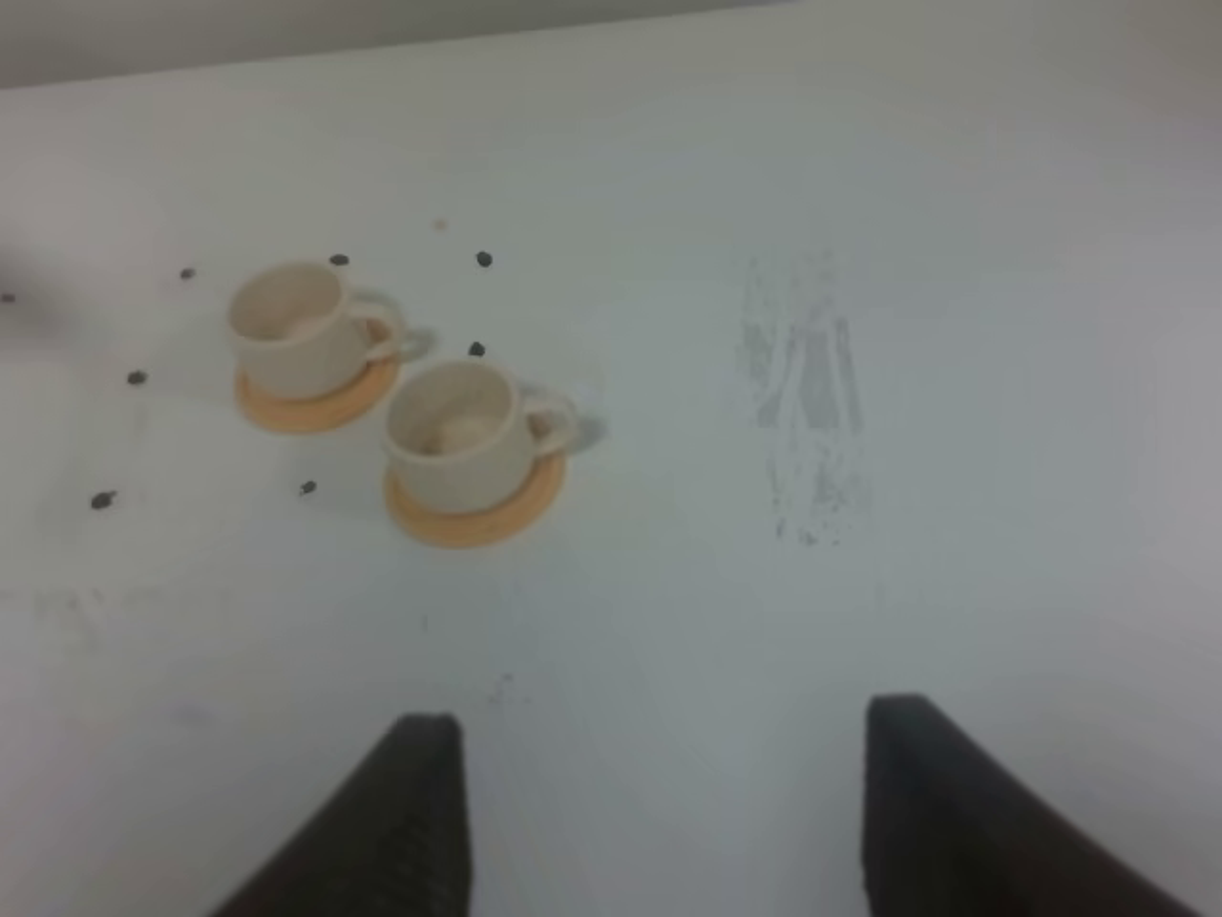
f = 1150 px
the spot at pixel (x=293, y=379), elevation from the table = 2.4 centimeters
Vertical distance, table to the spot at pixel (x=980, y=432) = 0.0 centimeters
